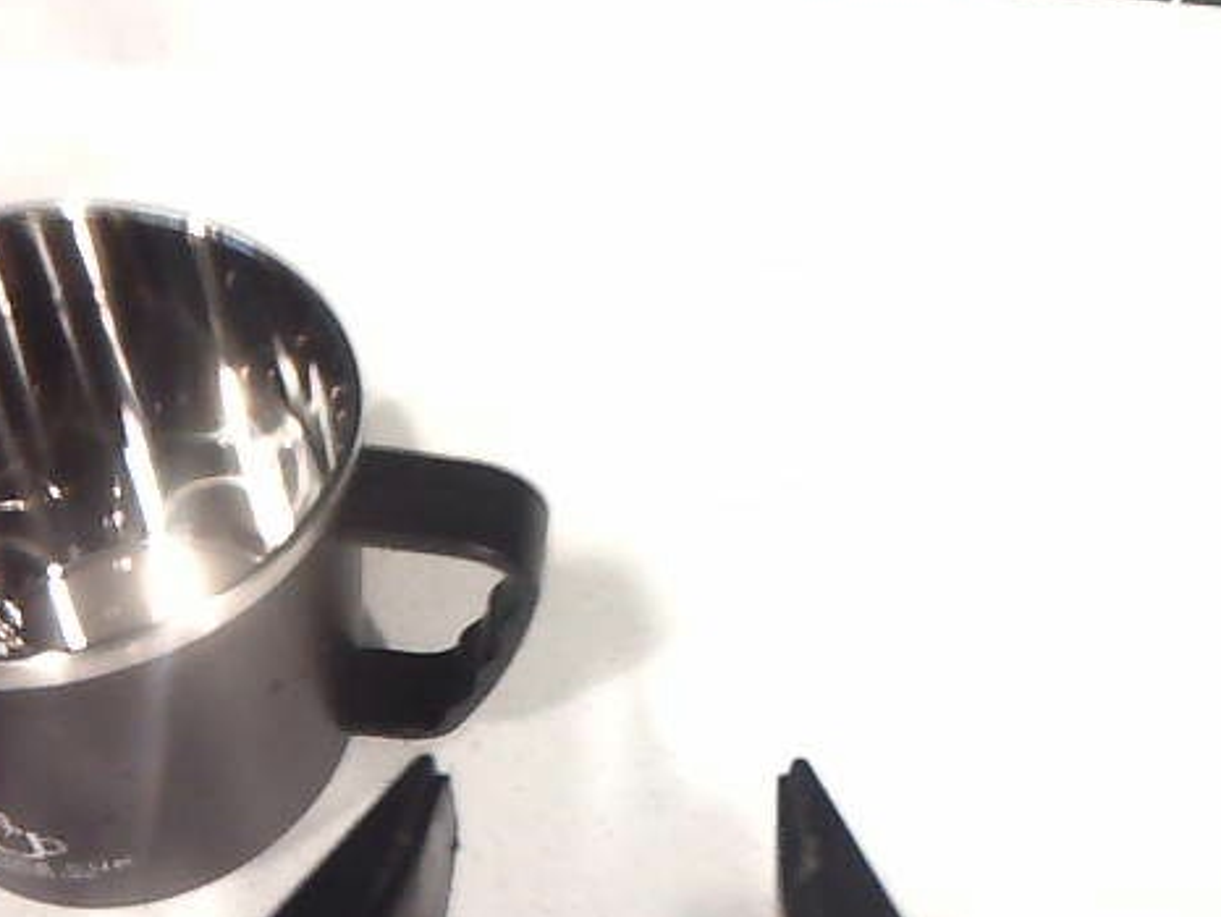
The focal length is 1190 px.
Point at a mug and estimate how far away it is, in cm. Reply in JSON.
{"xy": [145, 669], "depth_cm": 16.5}
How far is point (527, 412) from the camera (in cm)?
32.8
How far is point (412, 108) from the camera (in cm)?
39.9
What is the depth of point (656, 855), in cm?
25.8
